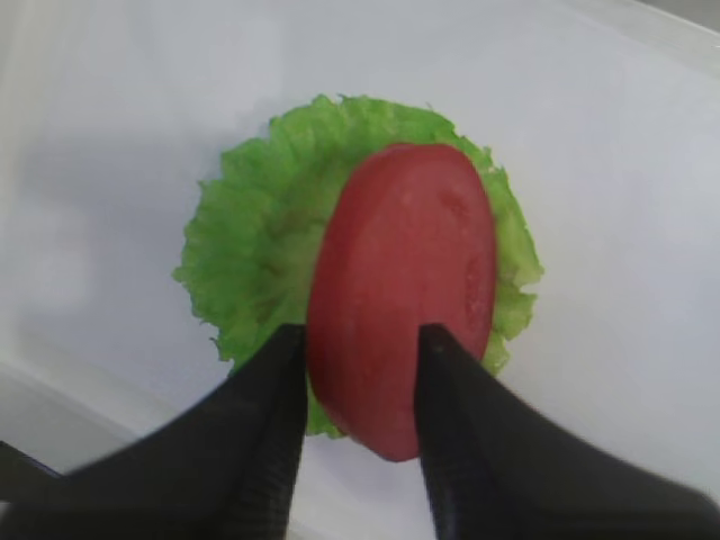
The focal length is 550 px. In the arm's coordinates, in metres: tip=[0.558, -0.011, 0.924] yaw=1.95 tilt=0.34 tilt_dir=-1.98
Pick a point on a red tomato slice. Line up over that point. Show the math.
Red tomato slice: pixel (405, 291)
Spot straight below the gripper: (361, 365)
Gap right in the picture ≈ 0.010 m
Gap up in the picture ≈ 0.017 m
Picture right, in the arm's axes = (cos(yaw), sin(yaw)) = (cos(1.95), sin(1.95)) = (-0.370, 0.929)
Picture up, in the arm's axes = (-sin(yaw), cos(yaw)) = (-0.929, -0.370)
Move = gap right × picture right + gap up × picture up = 0.010 × (-0.370, 0.929) + 0.017 × (-0.929, -0.370) = (-0.019, 0.003) m
Goal = tip + move = (0.558, -0.011) + (-0.019, 0.003) = (0.539, -0.008) m
Length of the move = √((-0.019)² + 0.003²) = 0.019 m
Already lined up (within 0.02 m)? 0.019 < 0.02, so yes
